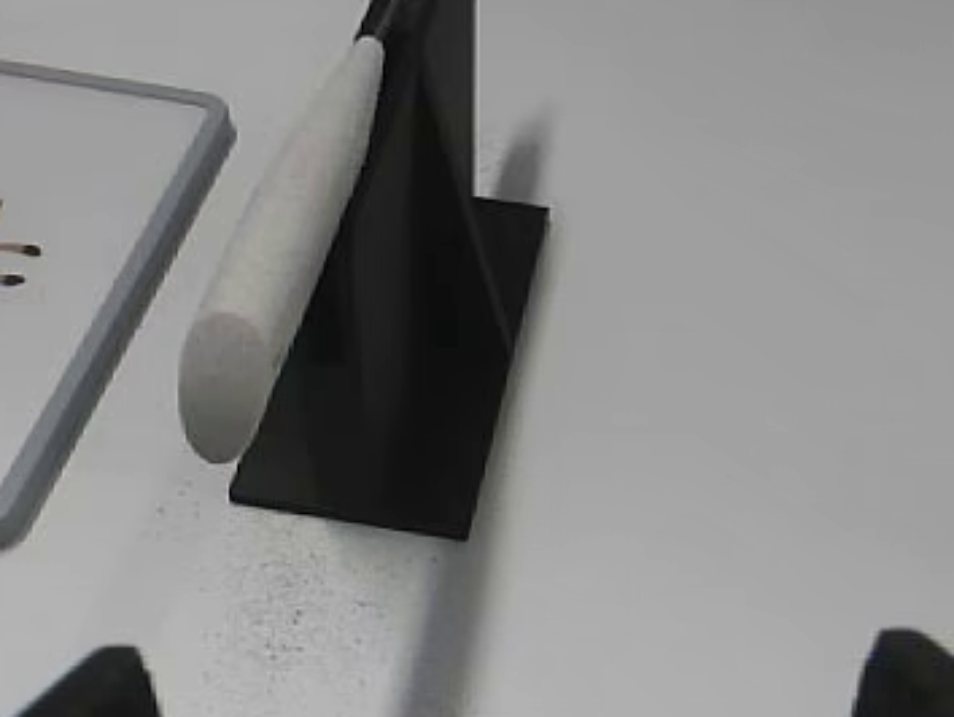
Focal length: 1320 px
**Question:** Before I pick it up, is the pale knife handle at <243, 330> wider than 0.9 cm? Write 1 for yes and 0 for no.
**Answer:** 1

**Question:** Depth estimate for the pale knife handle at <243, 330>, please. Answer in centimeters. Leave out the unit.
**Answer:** 26.8

